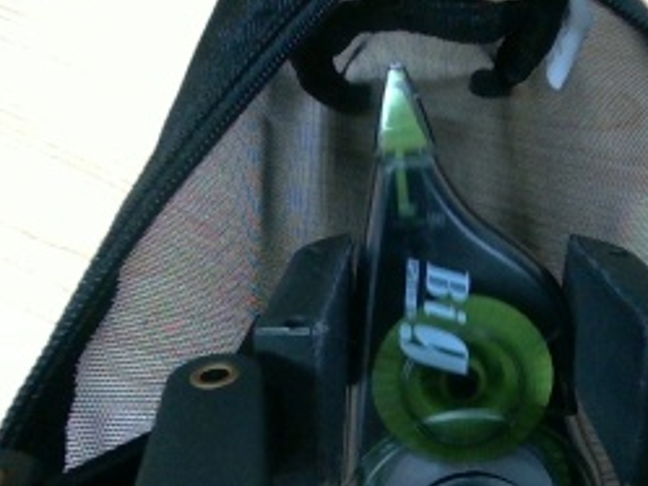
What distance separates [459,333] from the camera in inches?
3.23

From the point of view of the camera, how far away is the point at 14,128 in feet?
0.607

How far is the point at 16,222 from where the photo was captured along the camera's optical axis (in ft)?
0.573

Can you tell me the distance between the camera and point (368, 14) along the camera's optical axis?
14.0cm

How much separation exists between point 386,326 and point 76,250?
0.114 meters

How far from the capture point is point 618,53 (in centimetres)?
15.5

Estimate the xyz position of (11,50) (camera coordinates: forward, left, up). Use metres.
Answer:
(0.195, 0.098, 0.061)

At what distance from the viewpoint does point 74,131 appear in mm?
181

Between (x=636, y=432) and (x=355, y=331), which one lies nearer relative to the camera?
(x=636, y=432)

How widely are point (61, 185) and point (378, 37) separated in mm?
103

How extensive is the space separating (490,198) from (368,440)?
0.287 feet

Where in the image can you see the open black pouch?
(175, 206)

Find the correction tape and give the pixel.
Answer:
[456, 375]

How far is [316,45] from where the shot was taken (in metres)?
0.149

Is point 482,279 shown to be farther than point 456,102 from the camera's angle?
No

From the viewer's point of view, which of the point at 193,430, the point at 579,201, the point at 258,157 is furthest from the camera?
the point at 258,157

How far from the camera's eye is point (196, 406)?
0.065m

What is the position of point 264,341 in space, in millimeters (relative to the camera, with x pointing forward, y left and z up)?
(72, 7, -12)

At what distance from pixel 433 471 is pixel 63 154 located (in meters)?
0.148
